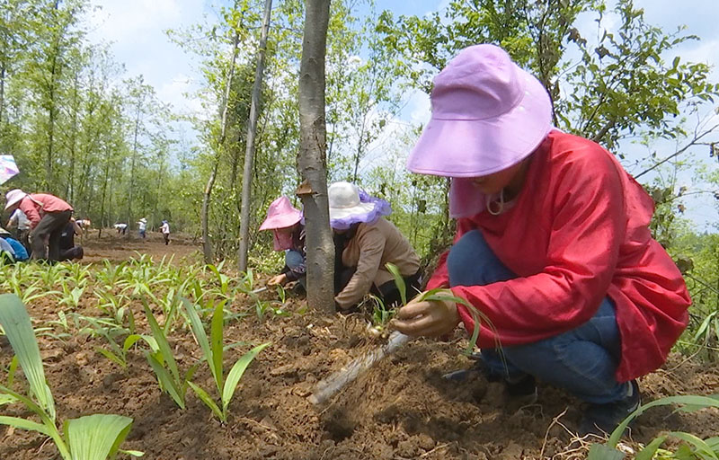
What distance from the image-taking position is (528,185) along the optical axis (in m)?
1.21

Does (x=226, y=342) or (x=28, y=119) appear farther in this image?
(x=28, y=119)

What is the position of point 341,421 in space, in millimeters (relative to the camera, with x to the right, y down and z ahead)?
(-49, 513, 1222)

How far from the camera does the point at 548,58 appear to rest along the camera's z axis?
2832 millimetres

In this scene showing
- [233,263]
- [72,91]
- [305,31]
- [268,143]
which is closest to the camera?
[305,31]

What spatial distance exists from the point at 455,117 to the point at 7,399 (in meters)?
1.29

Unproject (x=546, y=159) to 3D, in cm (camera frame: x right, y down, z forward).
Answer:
(49, -18, 120)

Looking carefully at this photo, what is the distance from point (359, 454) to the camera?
1.04 meters

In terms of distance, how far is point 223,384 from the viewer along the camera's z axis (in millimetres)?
1298

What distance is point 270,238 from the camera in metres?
7.14

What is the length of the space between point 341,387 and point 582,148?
914mm

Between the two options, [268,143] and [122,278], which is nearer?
[122,278]

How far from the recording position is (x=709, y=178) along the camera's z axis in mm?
11133

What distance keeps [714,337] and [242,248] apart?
3880 millimetres

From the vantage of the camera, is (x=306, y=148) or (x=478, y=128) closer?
(x=478, y=128)

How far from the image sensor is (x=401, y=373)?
1.50 meters

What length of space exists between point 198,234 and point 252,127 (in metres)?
4.22

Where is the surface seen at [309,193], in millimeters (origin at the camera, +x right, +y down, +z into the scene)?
(-237, -173, 2176)

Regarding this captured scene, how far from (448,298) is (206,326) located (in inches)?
46.5

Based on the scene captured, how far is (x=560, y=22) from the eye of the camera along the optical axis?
2.79m

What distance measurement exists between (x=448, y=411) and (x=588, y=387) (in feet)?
1.22

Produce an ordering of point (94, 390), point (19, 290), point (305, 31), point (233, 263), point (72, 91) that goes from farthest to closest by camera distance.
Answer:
point (72, 91), point (233, 263), point (19, 290), point (305, 31), point (94, 390)

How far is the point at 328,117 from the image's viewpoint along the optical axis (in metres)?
8.21
